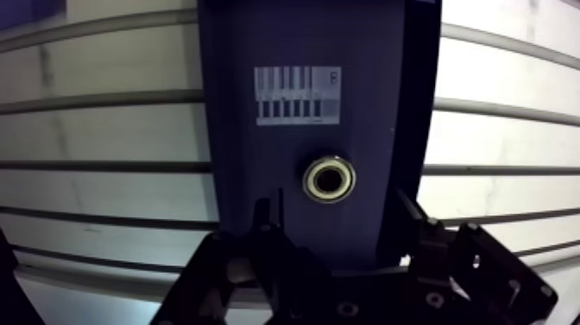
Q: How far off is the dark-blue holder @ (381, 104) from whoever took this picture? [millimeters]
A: 194 millimeters
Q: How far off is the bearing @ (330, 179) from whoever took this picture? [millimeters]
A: 211 millimeters
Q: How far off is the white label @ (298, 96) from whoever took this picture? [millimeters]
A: 192 millimeters
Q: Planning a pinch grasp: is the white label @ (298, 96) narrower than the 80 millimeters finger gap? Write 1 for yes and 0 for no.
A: 1
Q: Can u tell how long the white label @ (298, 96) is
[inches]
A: 2.0 inches
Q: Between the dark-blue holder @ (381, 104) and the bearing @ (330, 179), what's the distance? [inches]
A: 2.3 inches
